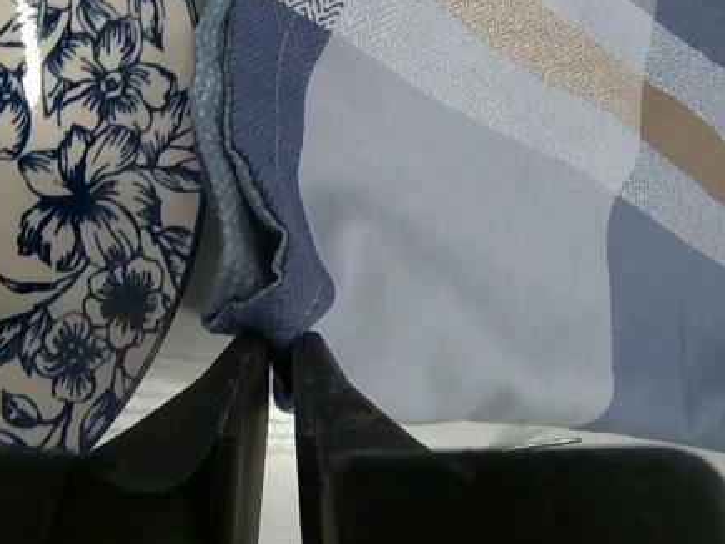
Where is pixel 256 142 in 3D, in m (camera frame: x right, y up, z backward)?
(-0.027, 0.033, -0.163)

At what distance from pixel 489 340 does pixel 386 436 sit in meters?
0.157

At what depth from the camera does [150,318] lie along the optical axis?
16.2 centimetres

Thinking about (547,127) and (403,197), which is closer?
(403,197)

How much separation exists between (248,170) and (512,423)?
15.6cm

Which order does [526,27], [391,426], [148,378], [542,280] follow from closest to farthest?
[391,426], [148,378], [526,27], [542,280]

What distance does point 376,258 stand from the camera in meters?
0.205

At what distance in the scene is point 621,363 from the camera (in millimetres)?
288

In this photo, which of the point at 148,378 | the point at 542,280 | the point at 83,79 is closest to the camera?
the point at 83,79

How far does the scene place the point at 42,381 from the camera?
15.4 centimetres

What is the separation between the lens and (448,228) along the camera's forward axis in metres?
0.222

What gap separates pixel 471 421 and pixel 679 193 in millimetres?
148

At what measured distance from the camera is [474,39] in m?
0.219

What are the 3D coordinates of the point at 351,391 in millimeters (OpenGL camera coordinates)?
(-2, -19, -102)

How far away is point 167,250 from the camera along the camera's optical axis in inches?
6.40

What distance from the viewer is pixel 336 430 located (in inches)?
3.36

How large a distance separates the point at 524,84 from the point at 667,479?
0.722 feet

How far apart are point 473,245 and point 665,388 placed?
0.140 metres

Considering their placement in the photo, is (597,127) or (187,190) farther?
(597,127)

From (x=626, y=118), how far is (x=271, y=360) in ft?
0.643

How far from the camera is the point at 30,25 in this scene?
0.147 meters

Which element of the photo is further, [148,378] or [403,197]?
[403,197]

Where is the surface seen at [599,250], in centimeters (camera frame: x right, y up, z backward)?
(9.7, 0.9, -27.5)
